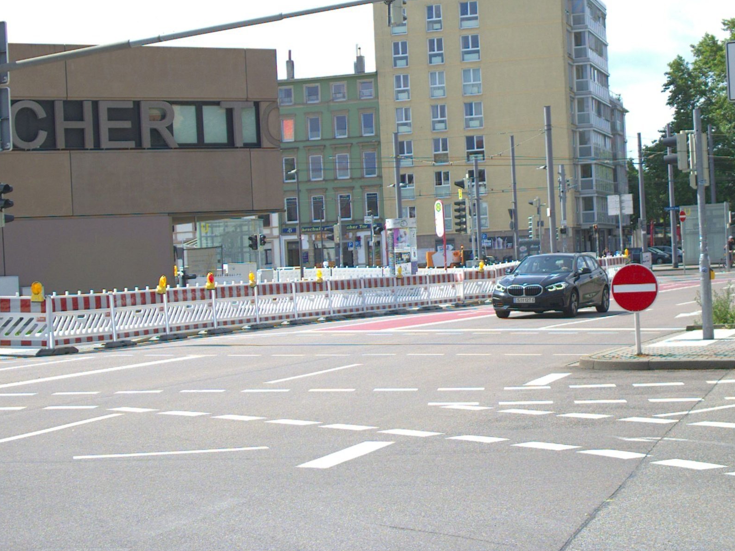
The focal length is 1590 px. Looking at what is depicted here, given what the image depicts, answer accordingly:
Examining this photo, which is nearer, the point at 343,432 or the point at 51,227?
the point at 343,432

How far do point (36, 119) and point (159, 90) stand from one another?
11.8 ft

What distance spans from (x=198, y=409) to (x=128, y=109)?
97.3 ft

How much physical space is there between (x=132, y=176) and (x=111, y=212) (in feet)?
3.91

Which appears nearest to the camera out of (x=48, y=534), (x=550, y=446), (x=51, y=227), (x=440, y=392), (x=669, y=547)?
(x=669, y=547)

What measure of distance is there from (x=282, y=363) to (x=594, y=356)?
429cm

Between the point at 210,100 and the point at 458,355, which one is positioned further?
the point at 210,100

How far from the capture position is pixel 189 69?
147 ft

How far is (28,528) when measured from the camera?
8.92 metres

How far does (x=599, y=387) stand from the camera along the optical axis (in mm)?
17004

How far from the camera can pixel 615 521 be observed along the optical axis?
28.7ft

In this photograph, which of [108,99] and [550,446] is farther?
[108,99]

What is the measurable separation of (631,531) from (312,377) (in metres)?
11.0

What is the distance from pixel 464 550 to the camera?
26.0 ft

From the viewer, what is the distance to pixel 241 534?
8.52 metres

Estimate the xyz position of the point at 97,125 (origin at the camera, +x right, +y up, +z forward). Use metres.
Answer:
(-7.38, 4.09, 43.36)

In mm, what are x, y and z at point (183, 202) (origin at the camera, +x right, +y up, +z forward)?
(-5160, 2022, 44596)

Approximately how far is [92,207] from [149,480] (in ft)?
109

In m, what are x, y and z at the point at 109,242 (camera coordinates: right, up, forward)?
(-7.07, 0.91, 43.48)

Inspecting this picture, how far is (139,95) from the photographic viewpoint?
4394cm

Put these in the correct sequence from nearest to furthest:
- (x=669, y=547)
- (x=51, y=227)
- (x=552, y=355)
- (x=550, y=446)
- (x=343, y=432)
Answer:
(x=669, y=547), (x=550, y=446), (x=343, y=432), (x=552, y=355), (x=51, y=227)

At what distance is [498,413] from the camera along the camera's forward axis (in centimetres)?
1465

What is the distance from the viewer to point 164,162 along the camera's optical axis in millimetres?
44294
